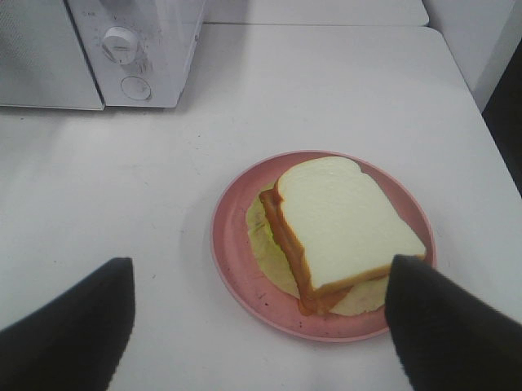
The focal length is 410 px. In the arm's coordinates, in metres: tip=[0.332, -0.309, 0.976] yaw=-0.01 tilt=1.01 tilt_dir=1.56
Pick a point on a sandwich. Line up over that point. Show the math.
Sandwich: pixel (338, 228)
Spot straight below the gripper: below the picture
Offset right in the picture ≈ 0.074 m
Offset up in the picture ≈ 0.136 m
Picture right, in the arm's axes = (cos(yaw), sin(yaw)) = (cos(-0.01), sin(-0.01)) = (1.000, -0.010)
Picture up, in the arm's axes = (-sin(yaw), cos(yaw)) = (0.010, 1.000)
Move = offset right × picture right + offset up × picture up = 0.074 × (1.000, -0.010) + 0.136 × (0.010, 1.000) = (0.075, 0.135) m
New position = tip + move = (0.332, -0.309) + (0.075, 0.135) = (0.407, -0.174) m
Length of the move = √(0.075² + 0.135²) = 0.154 m
Lined up already (within 0.02 m)? 0.154 ≥ 0.02, so no
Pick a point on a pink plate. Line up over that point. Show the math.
Pink plate: pixel (232, 261)
Spot straight below the gripper: below the picture
Offset right in the picture ≈ -0.022 m
Offset up in the picture ≈ 0.126 m
Picture right, in the arm's axes = (cos(yaw), sin(yaw)) = (cos(-0.01), sin(-0.01)) = (1.000, -0.010)
Picture up, in the arm's axes = (-sin(yaw), cos(yaw)) = (0.010, 1.000)
Move = offset right × picture right + offset up × picture up = -0.022 × (1.000, -0.010) + 0.126 × (0.010, 1.000) = (-0.021, 0.126) m
New position = tip + move = (0.332, -0.309) + (-0.021, 0.126) = (0.311, -0.183) m
Length of the move = √((-0.021)² + 0.126²) = 0.128 m
Lined up already (within 0.02 m)? 0.128 ≥ 0.02, so no
